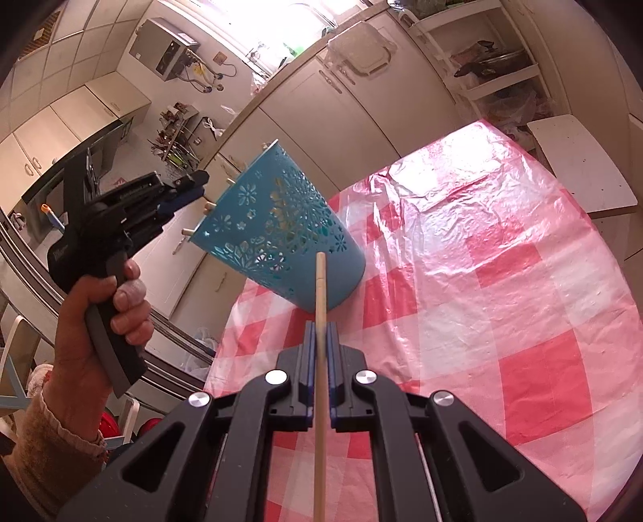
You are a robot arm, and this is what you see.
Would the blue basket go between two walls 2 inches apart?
No
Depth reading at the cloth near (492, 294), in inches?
About 5.8 inches
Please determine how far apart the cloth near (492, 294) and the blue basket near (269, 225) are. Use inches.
About 7.2 inches
